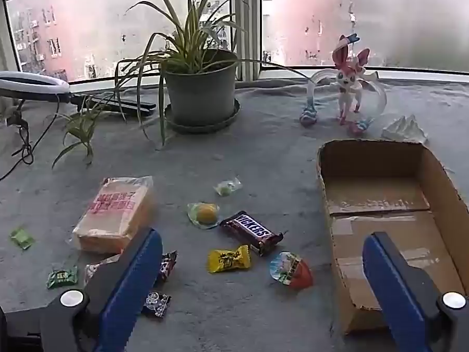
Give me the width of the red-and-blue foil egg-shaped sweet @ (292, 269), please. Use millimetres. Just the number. 48
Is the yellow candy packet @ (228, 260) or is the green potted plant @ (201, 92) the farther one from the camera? green potted plant
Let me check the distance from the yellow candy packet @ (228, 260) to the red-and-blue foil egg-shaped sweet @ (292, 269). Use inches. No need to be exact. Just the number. 3
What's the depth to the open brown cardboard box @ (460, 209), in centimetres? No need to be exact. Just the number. 33
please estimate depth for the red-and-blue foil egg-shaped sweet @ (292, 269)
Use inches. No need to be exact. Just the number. 13
